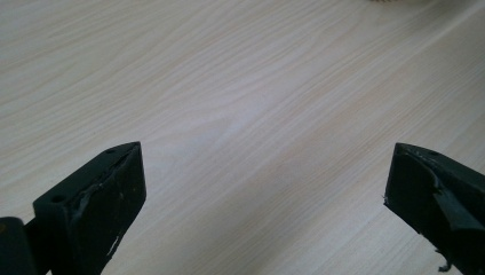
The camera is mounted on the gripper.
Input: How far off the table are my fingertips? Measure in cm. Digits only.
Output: 8.7
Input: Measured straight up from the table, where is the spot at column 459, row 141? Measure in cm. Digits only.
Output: 0.0
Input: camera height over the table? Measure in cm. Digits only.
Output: 19.3
